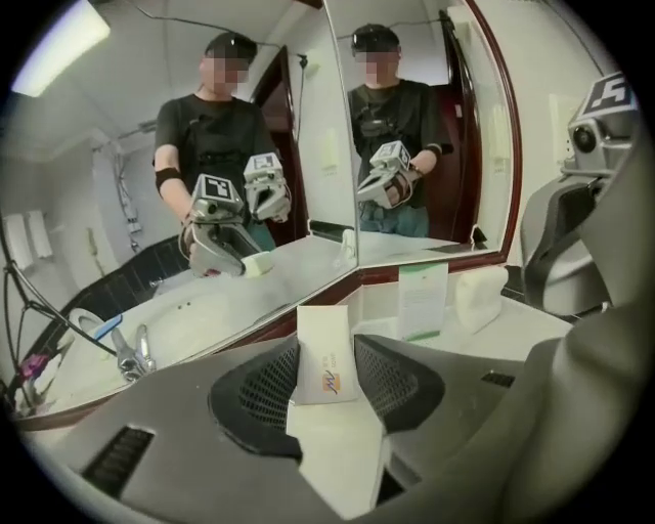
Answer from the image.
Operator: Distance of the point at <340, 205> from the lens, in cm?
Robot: 63.3cm
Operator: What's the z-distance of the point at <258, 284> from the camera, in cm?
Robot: 52.8cm
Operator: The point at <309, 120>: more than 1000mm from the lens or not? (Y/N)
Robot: N
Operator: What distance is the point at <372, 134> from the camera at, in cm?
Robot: 57.5cm
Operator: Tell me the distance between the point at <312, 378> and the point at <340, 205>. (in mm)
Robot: 630mm
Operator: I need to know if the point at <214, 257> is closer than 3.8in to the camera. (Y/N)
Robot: N
